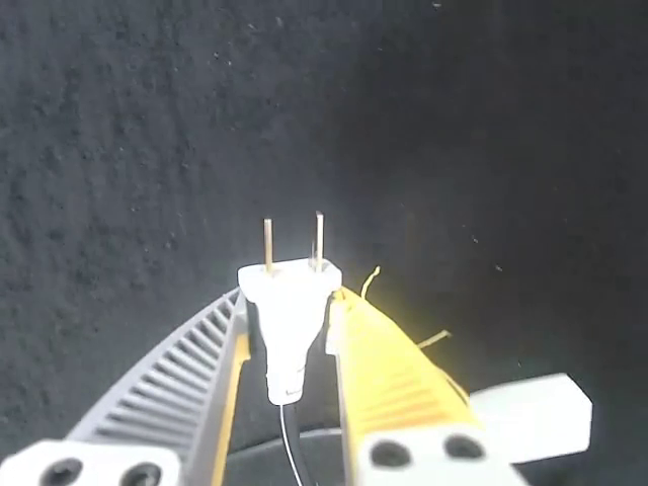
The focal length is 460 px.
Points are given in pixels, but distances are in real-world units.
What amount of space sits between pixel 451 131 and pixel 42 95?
132 mm

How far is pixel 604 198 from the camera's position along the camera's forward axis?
0.166 meters

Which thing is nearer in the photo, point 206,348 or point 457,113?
point 206,348

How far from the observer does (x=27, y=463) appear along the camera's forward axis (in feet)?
0.224

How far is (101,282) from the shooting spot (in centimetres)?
17.3

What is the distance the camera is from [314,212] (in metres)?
0.165

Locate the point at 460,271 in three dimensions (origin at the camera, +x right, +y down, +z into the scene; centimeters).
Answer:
(5.7, 1.3, 17.7)

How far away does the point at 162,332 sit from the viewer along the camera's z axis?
18.3 cm

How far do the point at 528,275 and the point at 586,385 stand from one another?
0.066 meters

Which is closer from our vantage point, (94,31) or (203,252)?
(94,31)

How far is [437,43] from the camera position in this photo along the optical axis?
14.4 cm

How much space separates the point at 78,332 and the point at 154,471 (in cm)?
13.2

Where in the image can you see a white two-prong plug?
(288, 309)

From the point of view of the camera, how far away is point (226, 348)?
0.102m

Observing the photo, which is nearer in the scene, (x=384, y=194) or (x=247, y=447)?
(x=384, y=194)

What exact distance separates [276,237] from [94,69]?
0.079 meters

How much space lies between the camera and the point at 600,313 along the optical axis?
186mm

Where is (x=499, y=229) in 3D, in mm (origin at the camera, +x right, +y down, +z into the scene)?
(69, -3, 170)
